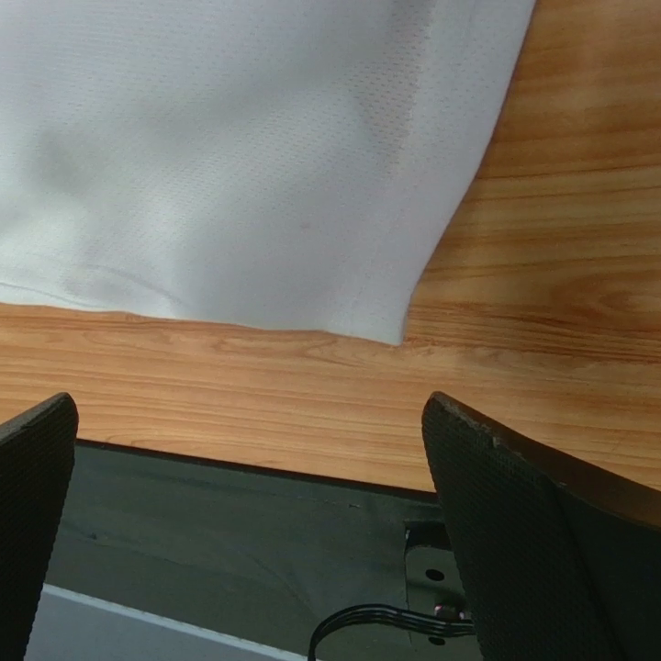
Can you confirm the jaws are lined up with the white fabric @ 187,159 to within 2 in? yes
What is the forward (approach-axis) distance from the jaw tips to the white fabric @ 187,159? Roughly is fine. The white fabric @ 187,159: 2 in.
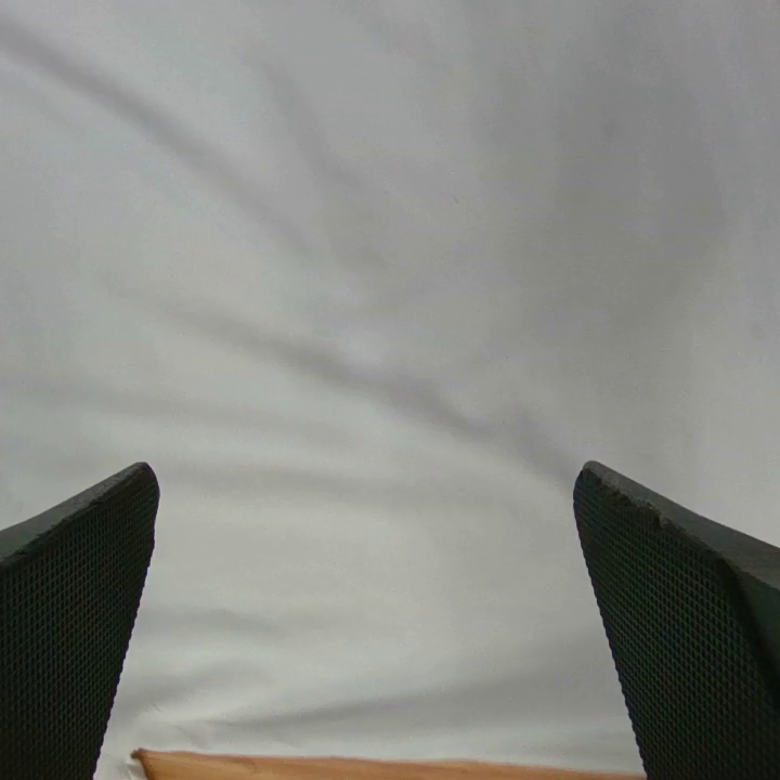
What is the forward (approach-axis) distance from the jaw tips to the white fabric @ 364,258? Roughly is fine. The white fabric: 5 in.
